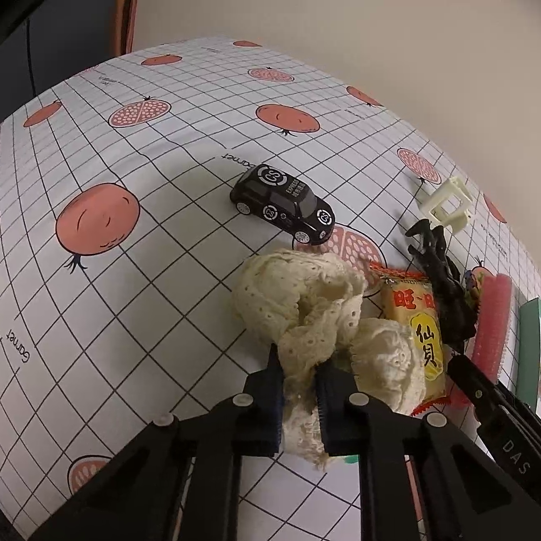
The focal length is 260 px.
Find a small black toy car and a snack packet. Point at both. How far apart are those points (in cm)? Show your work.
Small black toy car: at (266, 192), depth ~ 14.8 cm
Snack packet: at (406, 294), depth ~ 14.8 cm
Gap across the image ~ 10.7 cm
Depth gap = 14.8 - 14.8 = 0.0 cm
Distance = sqrt(gap across the image**2 + depth gap**2) = sqrt(10.7**2 + 0.0**2) = 10.7 cm
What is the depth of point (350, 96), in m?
0.319
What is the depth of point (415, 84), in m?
0.312
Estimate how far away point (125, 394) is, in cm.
10.1
